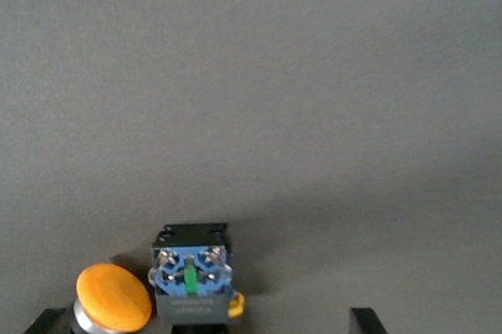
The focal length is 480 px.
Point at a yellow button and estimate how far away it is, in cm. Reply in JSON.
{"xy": [114, 300], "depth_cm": 22.1}
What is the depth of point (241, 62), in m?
0.217
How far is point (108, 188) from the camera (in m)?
0.235
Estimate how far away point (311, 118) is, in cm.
22.2
